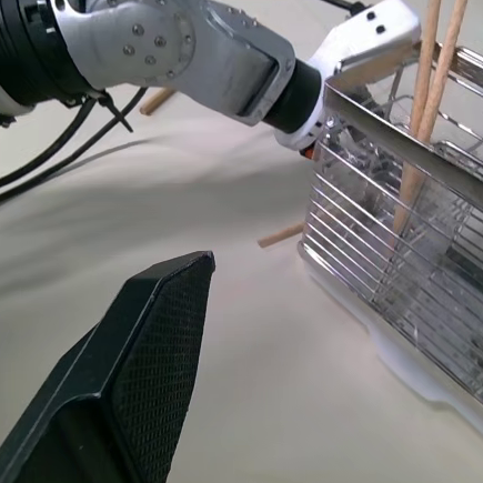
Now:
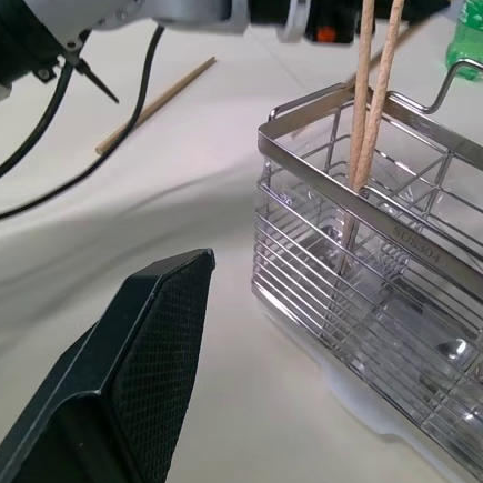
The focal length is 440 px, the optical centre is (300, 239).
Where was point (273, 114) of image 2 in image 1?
[339, 67]
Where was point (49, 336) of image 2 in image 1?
[99, 291]
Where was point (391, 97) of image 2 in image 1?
[460, 53]
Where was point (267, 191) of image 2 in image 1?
[327, 148]
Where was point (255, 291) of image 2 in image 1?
[304, 253]
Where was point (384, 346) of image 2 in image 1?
[442, 311]
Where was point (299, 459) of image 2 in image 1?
[349, 420]
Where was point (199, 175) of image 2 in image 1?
[242, 137]
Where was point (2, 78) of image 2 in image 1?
moved
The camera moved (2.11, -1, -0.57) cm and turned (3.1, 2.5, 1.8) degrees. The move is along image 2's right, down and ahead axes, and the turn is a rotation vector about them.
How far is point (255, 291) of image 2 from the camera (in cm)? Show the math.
Match in image 1: (304, 253)
Lens distortion: small
Corrected for the turn = (304, 253) rotated by (-3.1, -2.5, -1.8) degrees = (286, 277)
Disparity in x = 286 - 255 = 31 px
Pixels from centre = 286 - 300 = -14 px
Depth = (focal length * move right - pixels from centre * move ahead) / disparity = (440 * 2.11 - (-14) * (-0.57)) / 31 = (928.4 - 7.98) / 31 = 920.42 / 31 = 29.7 cm
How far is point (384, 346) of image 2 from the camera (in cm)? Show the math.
Match in image 1: (442, 311)
Lens distortion: small
Corrected for the turn = (442, 311) rotated by (-3.1, -2.5, -1.8) degrees = (425, 330)
Disparity in x = 425 - 384 = 41 px
Pixels from centre = 425 - 300 = 125 px
Depth = (focal length * move right - pixels from centre * move ahead) / disparity = (440 * 2.11 - 125 * (-0.57)) / 41 = (928.4 - (-71.25)) / 41 = 999.65 / 41 = 24.4 cm
